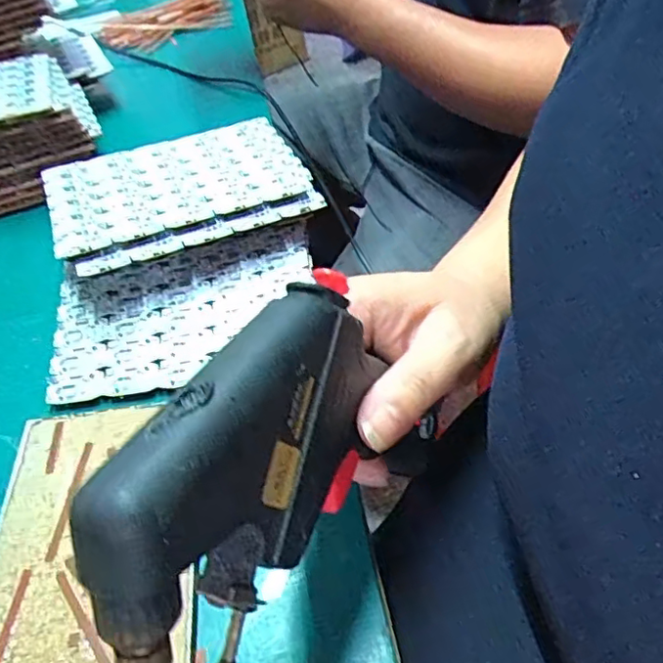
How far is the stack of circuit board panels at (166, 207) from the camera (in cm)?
40.2
